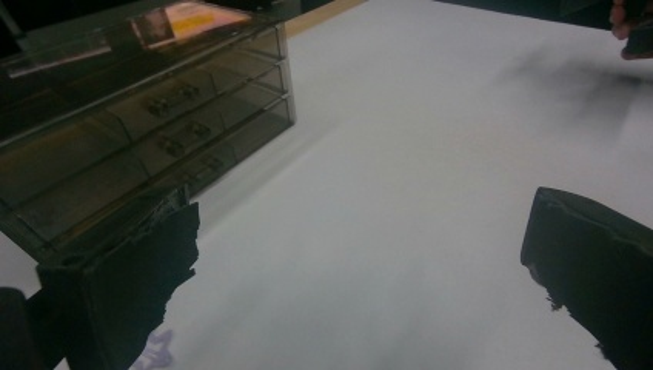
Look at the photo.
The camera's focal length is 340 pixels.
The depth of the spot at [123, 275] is 62 millimetres.
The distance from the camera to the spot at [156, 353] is 193 millimetres.
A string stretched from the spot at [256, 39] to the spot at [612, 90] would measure 392 millimetres.
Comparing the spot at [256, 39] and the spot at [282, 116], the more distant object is the spot at [282, 116].
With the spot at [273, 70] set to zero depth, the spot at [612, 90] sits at 78 millimetres.
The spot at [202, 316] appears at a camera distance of 208 millimetres.
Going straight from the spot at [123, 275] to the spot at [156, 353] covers 167 millimetres.
